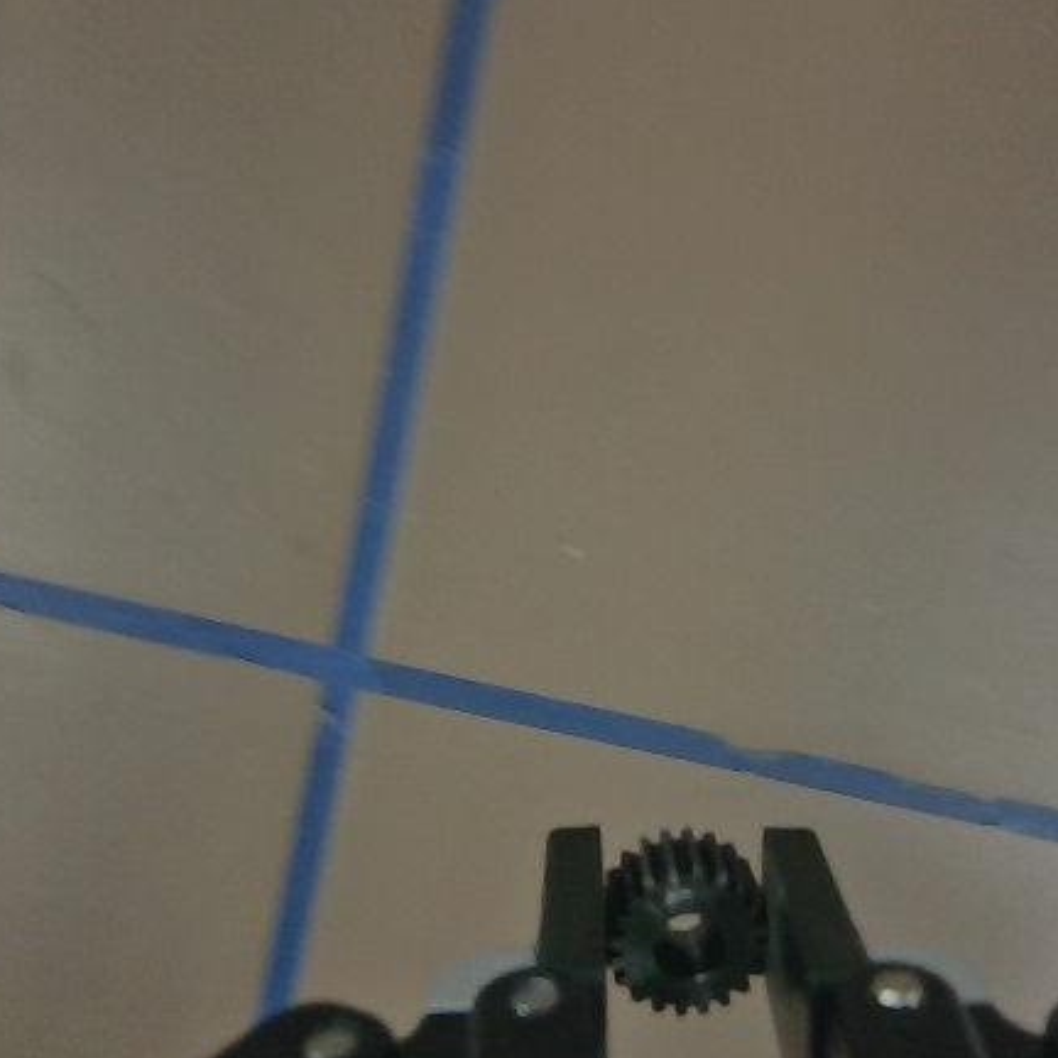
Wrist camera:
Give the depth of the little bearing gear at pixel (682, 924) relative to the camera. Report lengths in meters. 0.134 m
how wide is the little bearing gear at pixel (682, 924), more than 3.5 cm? no
